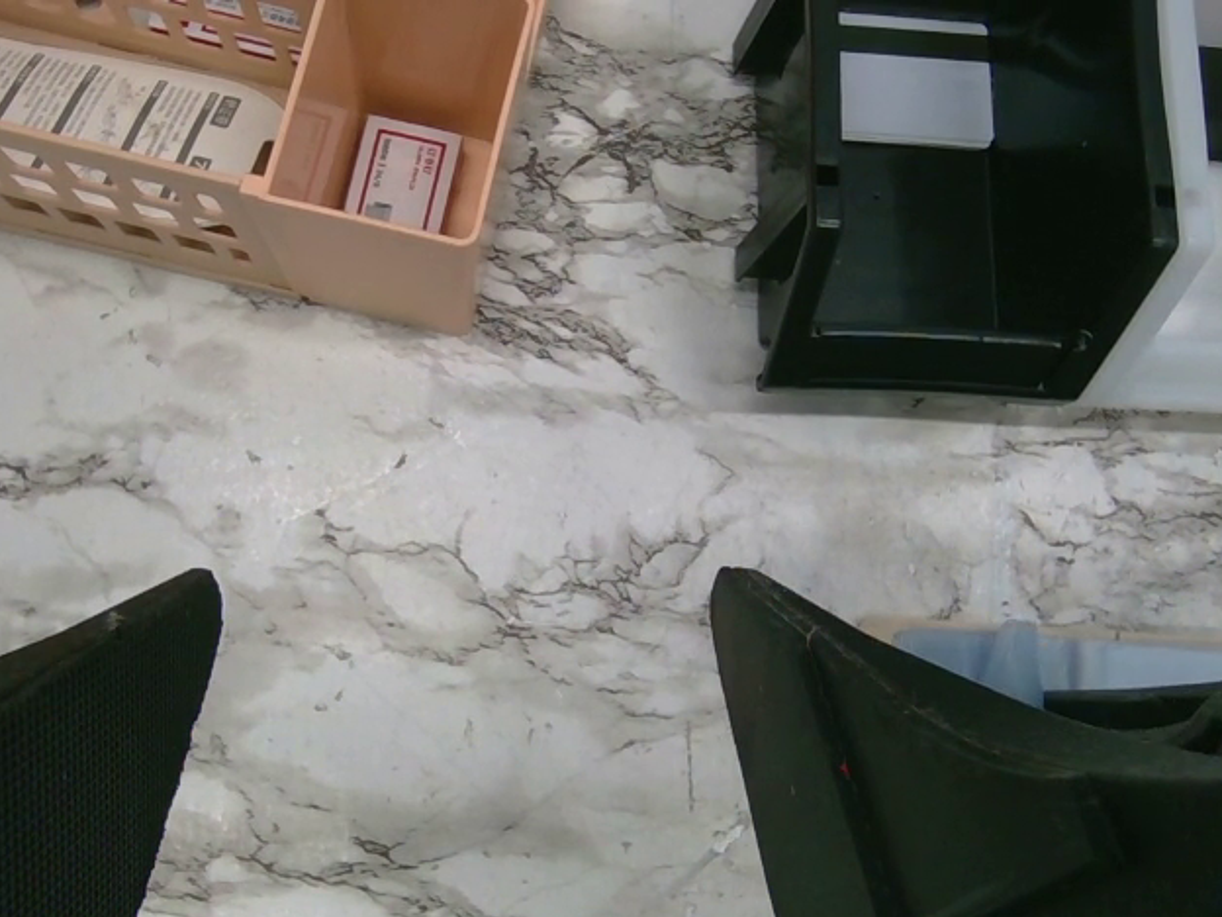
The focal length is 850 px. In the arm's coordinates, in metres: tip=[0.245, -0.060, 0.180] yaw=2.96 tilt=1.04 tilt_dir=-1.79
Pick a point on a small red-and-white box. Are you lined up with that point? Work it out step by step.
Small red-and-white box: at (410, 155)
Where the gripper would land if it went straight down: (460, 604)
Error right in the picture ≈ -0.019 m
Error up in the picture ≈ 0.168 m
Picture right, in the arm's axes = (cos(yaw), sin(yaw)) = (cos(2.96), sin(2.96)) = (-0.984, 0.181)
Picture up, in the arm's axes = (-sin(yaw), cos(yaw)) = (-0.181, -0.984)
Move = error right × picture right + error up × picture up = -0.019 × (-0.984, 0.181) + 0.168 × (-0.181, -0.984) = (-0.012, -0.169) m
Goal = tip + move = (0.245, -0.060) + (-0.012, -0.169) = (0.233, -0.229) m
Distance to move = √((-0.012)² + (-0.169)²) = 0.169 m
Lined up (within 0.02 m)? 0.169 ≥ 0.02, so no
